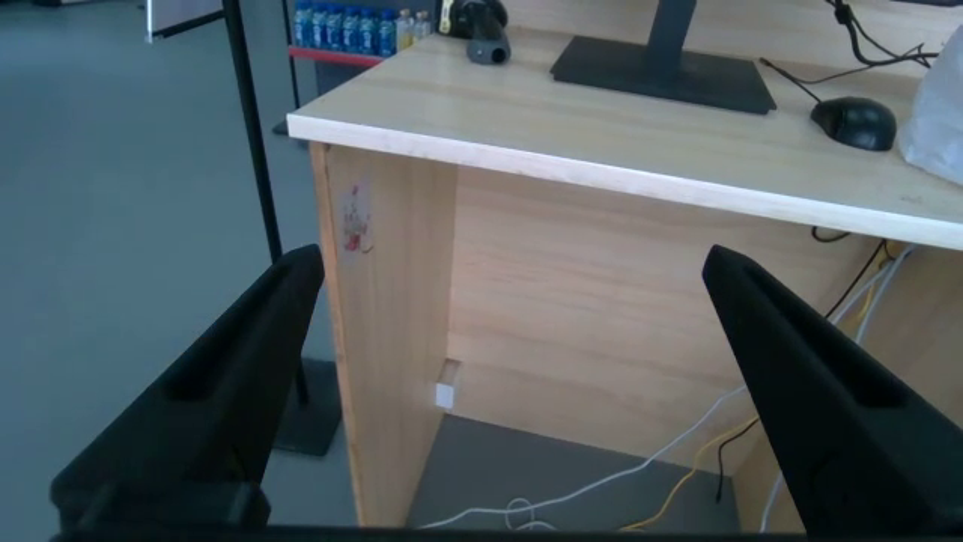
Q1. If the frame stays fixed, which way must the picture move to put the monitor stand located at column 656, row 70 in the centre, right or left?
A1. left

Q2. Should a rope on the monitor stand located at column 656, row 70 be pulled leftwards to centre it in the frame?
A2. yes

